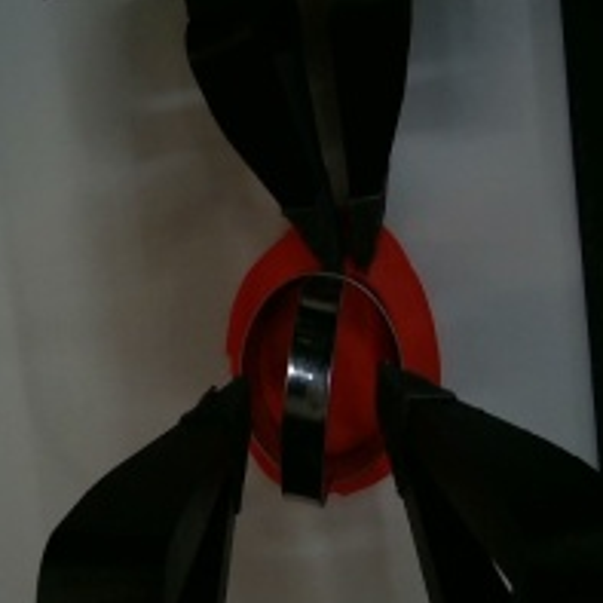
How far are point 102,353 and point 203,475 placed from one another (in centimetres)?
14.4

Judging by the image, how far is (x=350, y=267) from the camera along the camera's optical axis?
17.8 centimetres

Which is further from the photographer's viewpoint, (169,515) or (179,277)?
(179,277)

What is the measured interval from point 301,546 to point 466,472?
134mm

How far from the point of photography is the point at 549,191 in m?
0.187

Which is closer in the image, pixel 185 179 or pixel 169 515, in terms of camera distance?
pixel 169 515

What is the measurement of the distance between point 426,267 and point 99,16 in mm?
162

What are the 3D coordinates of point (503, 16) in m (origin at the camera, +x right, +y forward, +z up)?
(0.077, 0.187, 0.081)

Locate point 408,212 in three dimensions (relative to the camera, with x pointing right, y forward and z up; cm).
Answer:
(4.3, 19.4, 2.6)

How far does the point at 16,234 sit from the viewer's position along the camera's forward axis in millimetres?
218

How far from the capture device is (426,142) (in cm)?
19.3

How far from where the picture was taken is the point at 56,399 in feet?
0.716

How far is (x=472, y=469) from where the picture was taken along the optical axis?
8.5 centimetres

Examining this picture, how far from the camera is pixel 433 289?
194mm

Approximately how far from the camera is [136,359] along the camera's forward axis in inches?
8.35

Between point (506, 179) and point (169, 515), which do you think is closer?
point (169, 515)

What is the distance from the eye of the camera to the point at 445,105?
0.627 ft

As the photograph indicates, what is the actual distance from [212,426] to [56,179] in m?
0.155

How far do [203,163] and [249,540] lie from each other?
12.5 centimetres

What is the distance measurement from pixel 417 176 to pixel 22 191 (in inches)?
6.92

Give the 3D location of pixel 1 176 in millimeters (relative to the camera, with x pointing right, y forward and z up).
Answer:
(-139, 218, 44)
